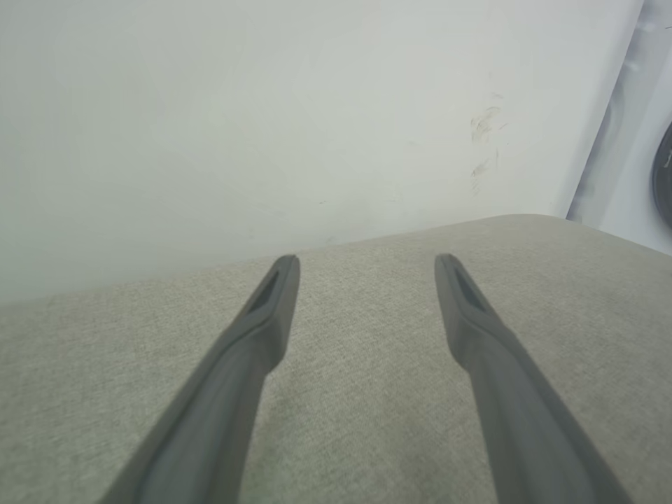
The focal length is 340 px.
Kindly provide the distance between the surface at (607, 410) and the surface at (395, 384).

4.3 inches

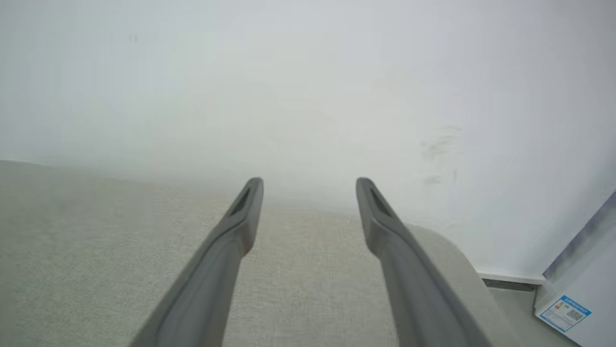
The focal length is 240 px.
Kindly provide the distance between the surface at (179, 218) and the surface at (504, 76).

27.0 inches

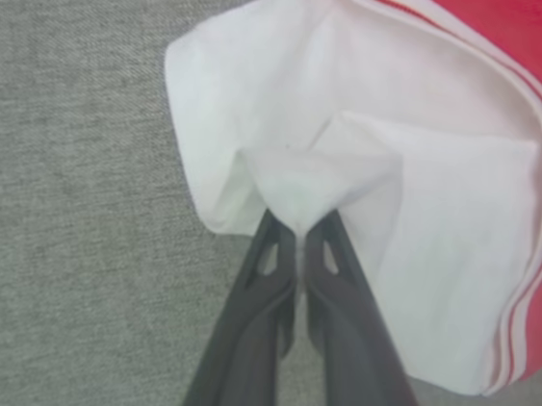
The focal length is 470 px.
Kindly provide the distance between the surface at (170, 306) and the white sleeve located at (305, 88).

2.9 inches

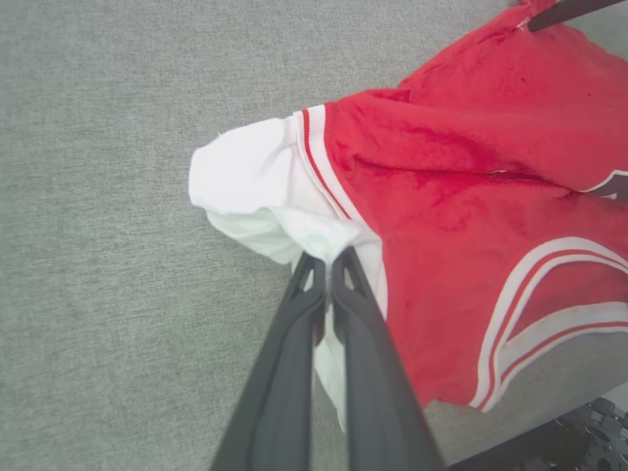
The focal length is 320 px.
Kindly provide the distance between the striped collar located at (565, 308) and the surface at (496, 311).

2.7 inches

